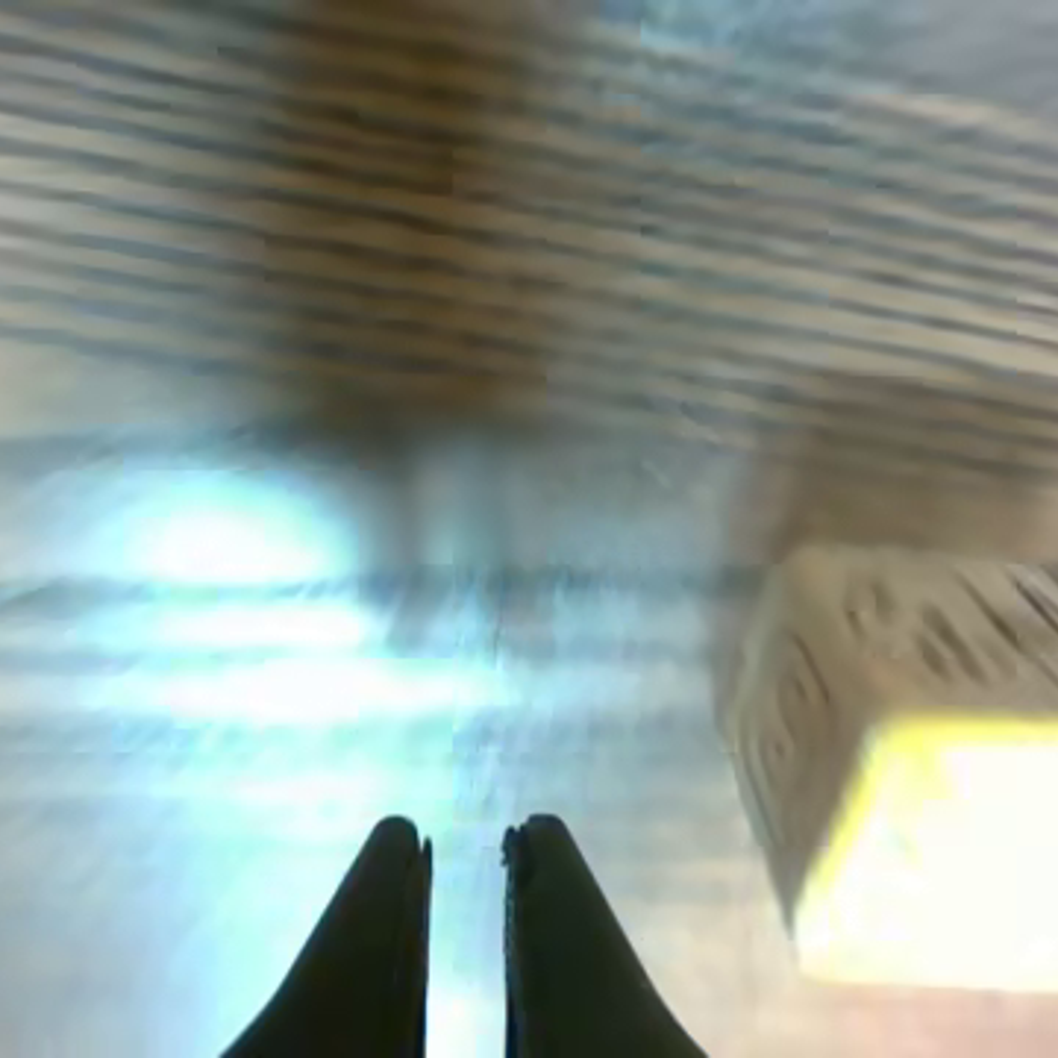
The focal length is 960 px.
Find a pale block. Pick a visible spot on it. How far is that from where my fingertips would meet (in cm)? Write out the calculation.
Where the fingertips would meet: pixel (445, 870), depth ≈ 9.5 cm
Pale block: pixel (977, 777), depth ≈ 8.2 cm
Ahead = object depth − fingertip depth = 8.2 − 9.5 = -1.3 cm
Right of the fingertips ≈ 4.6 cm
Down from the fingertips ≈ -1.3 cm
Straight-line distance = √(ahead² + right² + down²) = √((-1.3)² + 4.6² + (-1.3)²) = 5.0 cm
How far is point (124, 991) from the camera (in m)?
0.141
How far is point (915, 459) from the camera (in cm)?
10.0
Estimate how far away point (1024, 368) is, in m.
0.095
